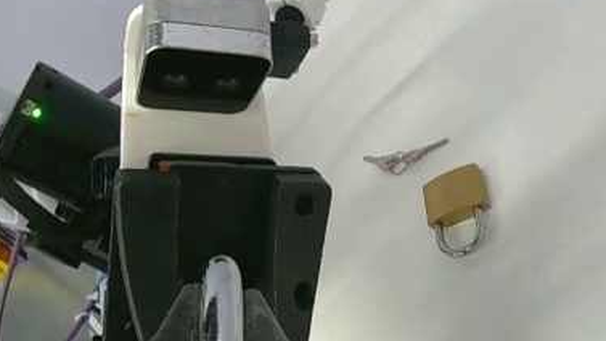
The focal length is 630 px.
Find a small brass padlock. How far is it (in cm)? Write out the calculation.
Pixel: (455, 197)
Edge pixels: (427, 222), (488, 202)
Span in the image = √((488 − 427)² + (222 − 202)²) = 64 px
Actual span ≈ 3.7 cm
Distance from the camera = focal length × actual span ÷ span in the image = 630 × 3.7 ÷ 64 = 36.4 cm
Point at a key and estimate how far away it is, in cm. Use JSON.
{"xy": [394, 164], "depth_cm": 45.5}
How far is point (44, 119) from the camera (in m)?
0.29
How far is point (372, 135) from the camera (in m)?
0.49
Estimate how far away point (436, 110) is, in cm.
45.2
